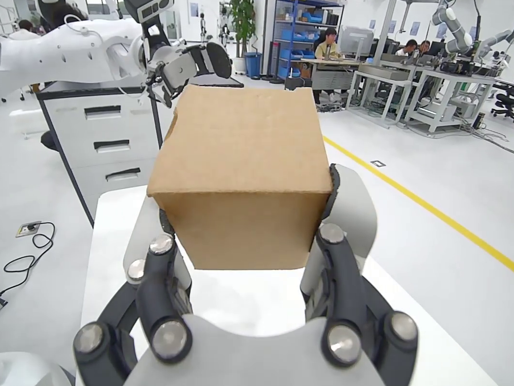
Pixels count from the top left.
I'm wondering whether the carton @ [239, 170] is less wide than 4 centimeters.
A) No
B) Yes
A) No
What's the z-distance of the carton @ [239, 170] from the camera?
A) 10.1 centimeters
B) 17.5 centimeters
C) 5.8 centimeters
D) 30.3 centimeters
A) 10.1 centimeters
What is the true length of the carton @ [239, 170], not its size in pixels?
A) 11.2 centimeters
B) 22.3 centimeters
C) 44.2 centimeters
A) 11.2 centimeters
